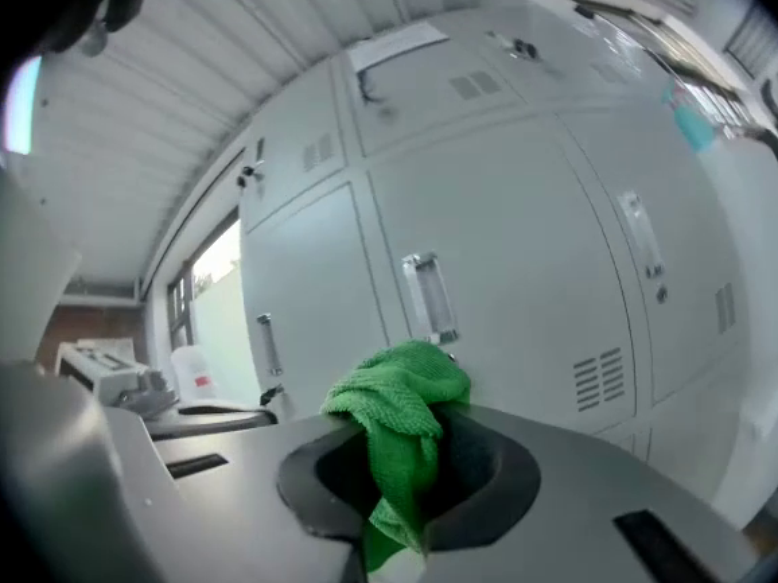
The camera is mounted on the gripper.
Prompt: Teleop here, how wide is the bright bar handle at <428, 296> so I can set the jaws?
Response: I'd estimate 0.040 m.

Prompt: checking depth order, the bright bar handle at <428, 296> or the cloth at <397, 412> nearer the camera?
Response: Looks like the cloth.

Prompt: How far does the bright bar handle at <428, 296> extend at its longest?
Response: Approximately 0.111 m.

